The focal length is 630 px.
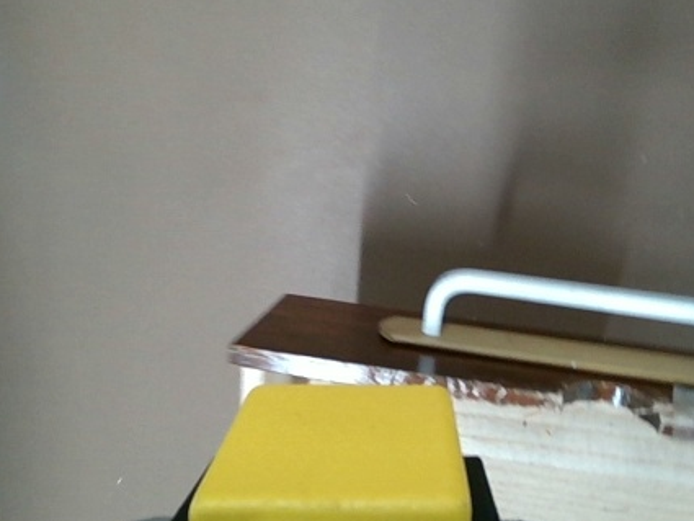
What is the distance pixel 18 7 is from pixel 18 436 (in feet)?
1.184

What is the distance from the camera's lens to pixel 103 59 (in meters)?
0.449

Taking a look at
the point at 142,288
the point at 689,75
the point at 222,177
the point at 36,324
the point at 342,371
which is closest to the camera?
the point at 342,371

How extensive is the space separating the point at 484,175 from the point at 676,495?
0.723 feet

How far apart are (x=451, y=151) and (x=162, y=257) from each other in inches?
9.11

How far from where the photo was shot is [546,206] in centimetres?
41.0

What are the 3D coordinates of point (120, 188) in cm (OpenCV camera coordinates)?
(-16.6, -5.3, 47.7)

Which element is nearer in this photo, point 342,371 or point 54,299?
point 342,371

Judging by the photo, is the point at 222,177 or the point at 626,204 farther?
the point at 222,177

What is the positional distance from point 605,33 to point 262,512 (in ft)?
1.178

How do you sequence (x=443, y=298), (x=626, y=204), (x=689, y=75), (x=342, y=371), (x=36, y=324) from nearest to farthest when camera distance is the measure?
(x=342, y=371) < (x=443, y=298) < (x=689, y=75) < (x=626, y=204) < (x=36, y=324)

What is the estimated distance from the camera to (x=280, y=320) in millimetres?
314

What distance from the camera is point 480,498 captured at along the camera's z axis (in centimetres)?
13.1

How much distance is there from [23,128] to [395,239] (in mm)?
287

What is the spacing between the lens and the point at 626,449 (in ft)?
1.059

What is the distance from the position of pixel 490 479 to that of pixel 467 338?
0.101 m

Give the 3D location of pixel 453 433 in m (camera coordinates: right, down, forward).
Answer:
(0.024, 0.038, 0.138)

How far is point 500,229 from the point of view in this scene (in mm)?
422

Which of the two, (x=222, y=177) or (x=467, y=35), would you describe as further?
(x=222, y=177)

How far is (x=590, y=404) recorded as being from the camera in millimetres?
260

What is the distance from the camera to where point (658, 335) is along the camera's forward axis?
1.331 feet

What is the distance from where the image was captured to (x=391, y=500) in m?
0.112

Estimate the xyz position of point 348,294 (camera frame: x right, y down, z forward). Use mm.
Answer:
(2, 25, 462)
